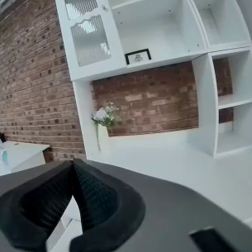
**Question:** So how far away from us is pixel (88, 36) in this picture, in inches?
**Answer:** It's about 19.8 in away.

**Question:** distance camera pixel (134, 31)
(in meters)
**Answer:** I'd say 0.695 m.

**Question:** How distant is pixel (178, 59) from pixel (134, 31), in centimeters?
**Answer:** Roughly 33.6 cm.

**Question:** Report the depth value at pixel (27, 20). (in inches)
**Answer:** 26.9 in, roughly.

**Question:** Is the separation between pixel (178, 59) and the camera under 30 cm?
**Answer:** nope

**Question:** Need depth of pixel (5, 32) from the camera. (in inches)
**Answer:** Its depth is about 27.8 in.

